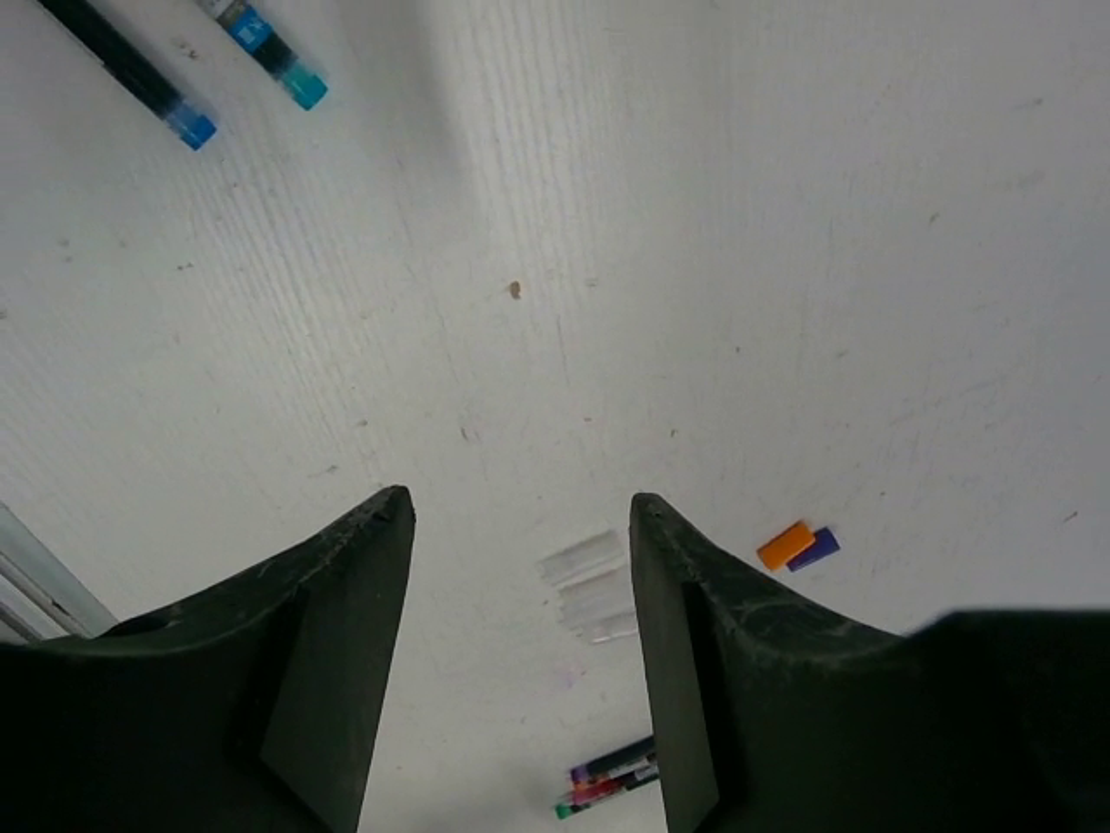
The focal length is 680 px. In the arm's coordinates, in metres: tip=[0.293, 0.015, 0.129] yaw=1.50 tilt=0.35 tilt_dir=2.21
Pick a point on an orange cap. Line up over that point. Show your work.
Orange cap: at (786, 545)
Going straight down, the gripper lands at: (440, 276)
Error right in the image ≈ 0.172 m
Error up in the image ≈ -0.177 m
Image right, in the arm's axes = (cos(yaw), sin(yaw)) = (cos(1.50), sin(1.50)) = (0.071, 0.997)
Image up, in the arm's axes = (-sin(yaw), cos(yaw)) = (-0.997, 0.071)
Move = error right × image right + error up × image up = 0.172 × (0.071, 0.997) + (-0.177) × (-0.997, 0.071) = (0.189, 0.159) m
New position = tip + move = (0.293, 0.015) + (0.189, 0.159) = (0.482, 0.174) m
Length of the move = √(0.189² + 0.159²) = 0.247 m
Already lined up (within 0.02 m)? 0.247 ≥ 0.02, so no
